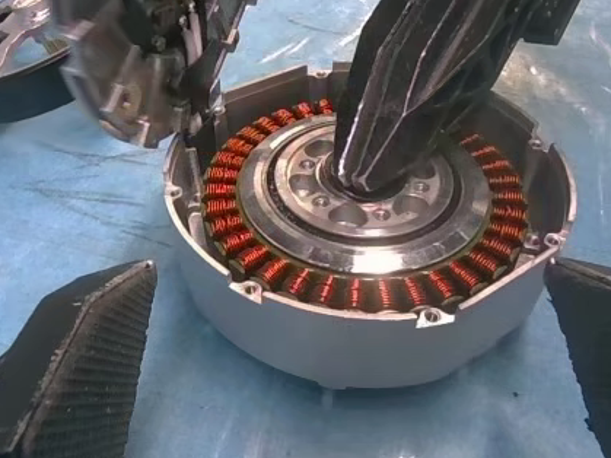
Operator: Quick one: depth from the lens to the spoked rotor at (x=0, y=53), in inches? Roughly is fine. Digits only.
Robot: 7
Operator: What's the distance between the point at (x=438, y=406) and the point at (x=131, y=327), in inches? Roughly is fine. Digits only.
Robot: 3
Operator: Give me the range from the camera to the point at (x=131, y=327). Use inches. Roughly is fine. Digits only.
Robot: 4
